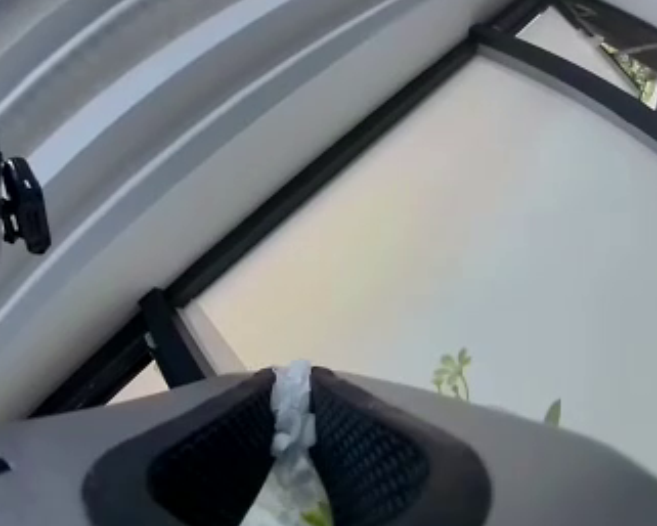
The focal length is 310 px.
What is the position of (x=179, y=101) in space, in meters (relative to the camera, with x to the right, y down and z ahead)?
(-0.416, -0.445, 0.724)

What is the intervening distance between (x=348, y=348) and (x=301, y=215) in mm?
435

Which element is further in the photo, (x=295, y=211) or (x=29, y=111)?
(x=295, y=211)

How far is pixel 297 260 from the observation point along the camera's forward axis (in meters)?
0.928

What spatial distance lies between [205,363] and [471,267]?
0.775m

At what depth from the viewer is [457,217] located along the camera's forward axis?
893 millimetres

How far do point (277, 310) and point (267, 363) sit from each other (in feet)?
0.496

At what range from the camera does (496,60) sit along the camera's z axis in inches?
42.09

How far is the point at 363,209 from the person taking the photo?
0.957m

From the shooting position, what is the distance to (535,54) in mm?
948

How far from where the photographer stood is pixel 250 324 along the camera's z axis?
881 mm

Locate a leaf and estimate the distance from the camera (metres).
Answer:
(453, 371), 0.763 metres

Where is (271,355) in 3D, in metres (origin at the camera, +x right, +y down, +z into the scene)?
(-0.155, 0.257, 0.843)

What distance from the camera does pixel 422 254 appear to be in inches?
34.46

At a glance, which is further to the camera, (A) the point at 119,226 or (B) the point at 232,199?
(B) the point at 232,199

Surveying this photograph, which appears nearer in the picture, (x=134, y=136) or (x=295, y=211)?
(x=134, y=136)

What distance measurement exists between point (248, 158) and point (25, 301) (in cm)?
73.4

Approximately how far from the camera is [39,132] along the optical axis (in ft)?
1.585
